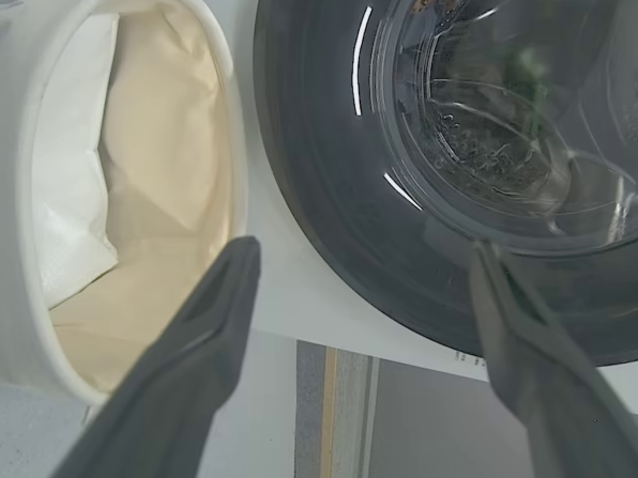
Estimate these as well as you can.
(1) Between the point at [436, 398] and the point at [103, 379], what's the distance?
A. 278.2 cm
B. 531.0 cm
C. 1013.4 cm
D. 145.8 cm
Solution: D
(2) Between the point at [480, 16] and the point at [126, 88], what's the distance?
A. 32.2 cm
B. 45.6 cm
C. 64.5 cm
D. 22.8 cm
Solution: A
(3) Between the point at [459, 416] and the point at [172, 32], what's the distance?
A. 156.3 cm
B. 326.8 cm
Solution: A
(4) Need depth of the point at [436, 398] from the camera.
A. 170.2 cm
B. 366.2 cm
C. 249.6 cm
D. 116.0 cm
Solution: A
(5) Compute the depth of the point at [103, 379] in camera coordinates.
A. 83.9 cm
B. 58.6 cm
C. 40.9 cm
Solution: C
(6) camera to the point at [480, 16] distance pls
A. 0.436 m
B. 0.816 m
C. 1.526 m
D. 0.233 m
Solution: A
